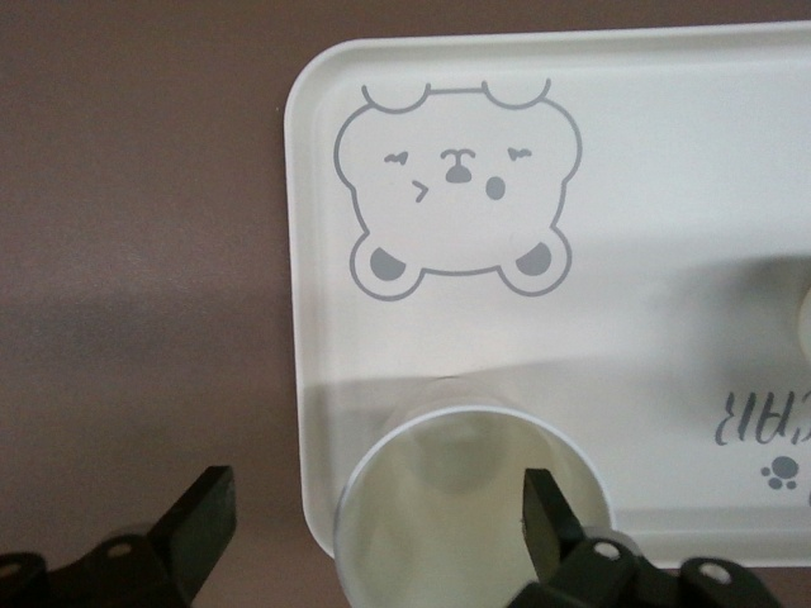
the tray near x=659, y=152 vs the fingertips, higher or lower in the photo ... higher
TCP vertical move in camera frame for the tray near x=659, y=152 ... up
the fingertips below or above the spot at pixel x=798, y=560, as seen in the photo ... above
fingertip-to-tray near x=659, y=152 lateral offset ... 4.5 inches right
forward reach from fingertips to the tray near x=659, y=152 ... 2.0 inches
